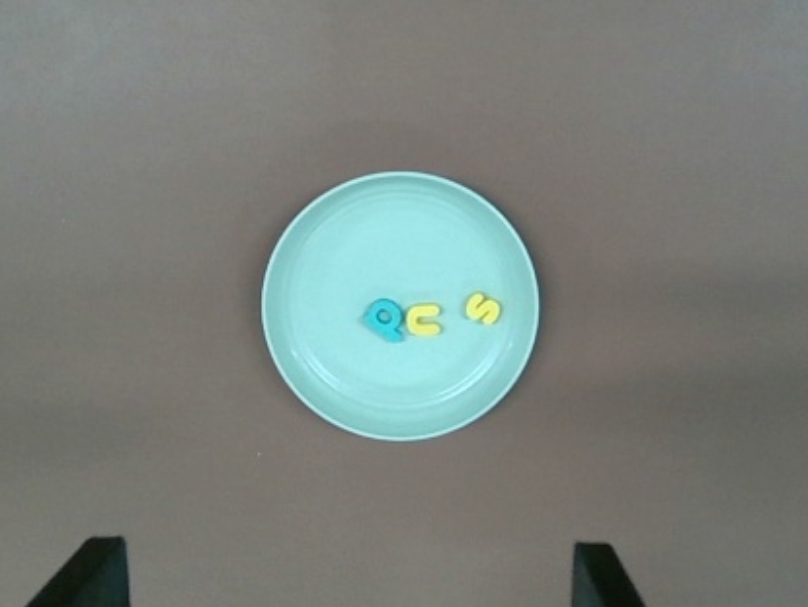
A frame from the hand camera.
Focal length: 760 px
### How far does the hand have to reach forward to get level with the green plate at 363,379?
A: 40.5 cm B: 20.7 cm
A

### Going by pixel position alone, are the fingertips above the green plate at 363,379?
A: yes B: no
B

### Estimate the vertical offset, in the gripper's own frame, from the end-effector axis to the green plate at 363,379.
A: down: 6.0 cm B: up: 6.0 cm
A

